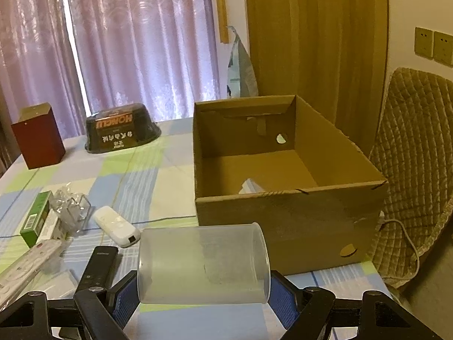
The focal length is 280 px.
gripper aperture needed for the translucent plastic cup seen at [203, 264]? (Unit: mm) About 39 mm
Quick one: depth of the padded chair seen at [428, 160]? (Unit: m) About 0.557 m
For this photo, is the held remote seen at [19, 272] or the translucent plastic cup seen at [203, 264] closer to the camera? The translucent plastic cup
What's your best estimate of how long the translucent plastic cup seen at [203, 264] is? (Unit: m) About 0.062 m
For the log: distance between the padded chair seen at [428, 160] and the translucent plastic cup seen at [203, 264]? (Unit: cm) About 75.2 cm
